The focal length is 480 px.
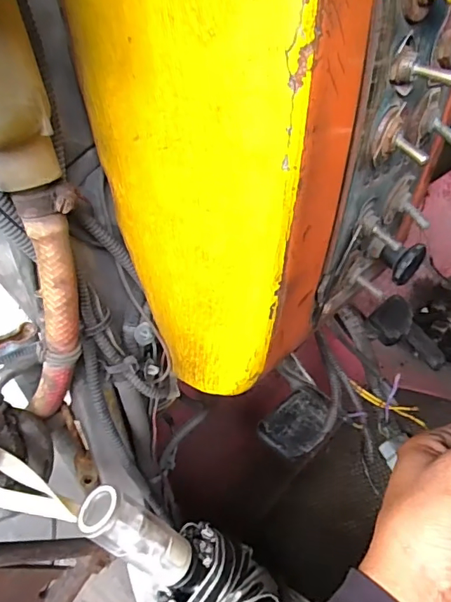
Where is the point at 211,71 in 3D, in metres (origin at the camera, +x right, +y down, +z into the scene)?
(-0.005, -0.086, 0.180)

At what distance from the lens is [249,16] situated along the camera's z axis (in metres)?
0.159

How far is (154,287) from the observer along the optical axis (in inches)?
11.62

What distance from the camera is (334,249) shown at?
9.70 inches

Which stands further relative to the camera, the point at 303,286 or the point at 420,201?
the point at 420,201

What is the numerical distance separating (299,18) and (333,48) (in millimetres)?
19

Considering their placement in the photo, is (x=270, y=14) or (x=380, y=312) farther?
(x=380, y=312)

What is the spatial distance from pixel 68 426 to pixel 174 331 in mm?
103

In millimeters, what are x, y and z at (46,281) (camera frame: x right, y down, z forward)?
(-96, -10, 255)

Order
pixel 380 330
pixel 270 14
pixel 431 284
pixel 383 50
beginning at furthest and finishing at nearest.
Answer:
pixel 431 284, pixel 380 330, pixel 383 50, pixel 270 14

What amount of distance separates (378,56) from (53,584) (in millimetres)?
457

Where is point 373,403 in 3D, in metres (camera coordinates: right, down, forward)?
(0.133, 0.092, 0.430)

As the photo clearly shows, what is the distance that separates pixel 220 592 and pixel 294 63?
1.079 feet

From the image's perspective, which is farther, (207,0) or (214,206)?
(214,206)

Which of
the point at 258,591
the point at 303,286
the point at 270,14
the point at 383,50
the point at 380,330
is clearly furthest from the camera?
the point at 380,330

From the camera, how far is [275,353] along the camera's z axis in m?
0.262

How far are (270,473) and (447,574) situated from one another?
481 millimetres

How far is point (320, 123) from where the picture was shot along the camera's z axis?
17.7 centimetres

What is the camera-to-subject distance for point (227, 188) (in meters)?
0.205

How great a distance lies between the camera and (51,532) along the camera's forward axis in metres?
0.407

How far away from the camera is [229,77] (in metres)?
0.176

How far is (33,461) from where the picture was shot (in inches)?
11.54

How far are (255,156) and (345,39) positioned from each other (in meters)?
0.050
